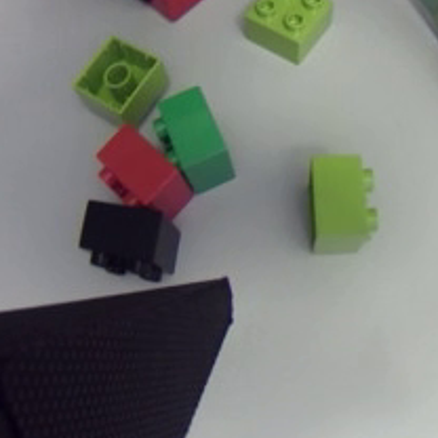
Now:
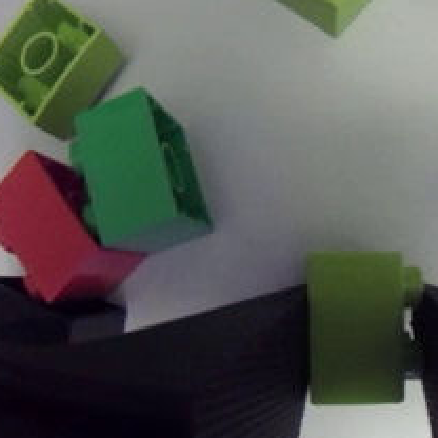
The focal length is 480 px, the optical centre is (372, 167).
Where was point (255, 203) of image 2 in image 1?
[260, 160]
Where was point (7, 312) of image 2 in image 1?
[113, 218]
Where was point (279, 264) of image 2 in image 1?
[278, 193]
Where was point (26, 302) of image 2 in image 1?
[129, 209]
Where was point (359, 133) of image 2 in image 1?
[318, 117]
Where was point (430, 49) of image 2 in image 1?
[356, 67]
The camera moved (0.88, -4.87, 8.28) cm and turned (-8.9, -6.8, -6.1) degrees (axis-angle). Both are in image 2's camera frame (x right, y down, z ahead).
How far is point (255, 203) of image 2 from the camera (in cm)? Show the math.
In image 1: (260, 160)
Lens distortion: small
Without the rotation = (260, 160) rotated by (8.9, 6.8, 6.1) degrees = (323, 77)
Shift in y = 77 - 203 = -126 px
Pixels from centre = 77 - 167 = -90 px
Depth = (focal length * move down - pixels from centre * move ahead) / shift = (480 * (-4.87) - (-90) * 8.28) / (-126) = (-2337.6 - (-745.2)) / (-126) = -1592.4 / (-126) = 12.6 cm
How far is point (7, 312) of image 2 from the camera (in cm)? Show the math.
In image 1: (113, 218)
Lens distortion: too large to triangulate
Depth by eye: about 8.3 cm
